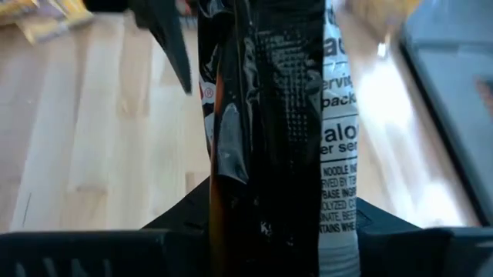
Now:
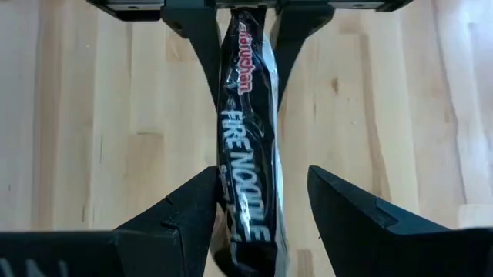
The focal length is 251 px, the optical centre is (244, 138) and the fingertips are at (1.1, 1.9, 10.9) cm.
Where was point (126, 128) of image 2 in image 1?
[62, 185]
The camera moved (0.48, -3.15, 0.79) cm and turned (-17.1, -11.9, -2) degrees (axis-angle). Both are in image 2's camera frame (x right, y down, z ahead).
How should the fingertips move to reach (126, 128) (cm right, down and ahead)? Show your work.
In image 1: (62, 185)
Lens distortion: small
Corrected for the turn = (62, 185) rotated by (17.1, 11.9, 2) degrees = (133, 103)
Parallax in y = 103 - 128 = -25 px
Pixels from centre = 103 - 138 = -35 px
Depth = (focal length × move down - pixels from centre × move ahead) / parallax = (251 × (-3.15) - (-35) × 0.79) / (-25) = (-790.65 - (-27.65)) / (-25) = -763 / (-25) = 30.5 cm
Right of the camera ≈ -14.5 cm
Down from the camera ≈ -1.1 cm
Offset = (right, down, depth) - fingertips = (-14.5, -1.1, 30.5) - (1.1, 1.9, 10.9) = (-15.6, -3.0, 19.6) cm
Between the fingers? no
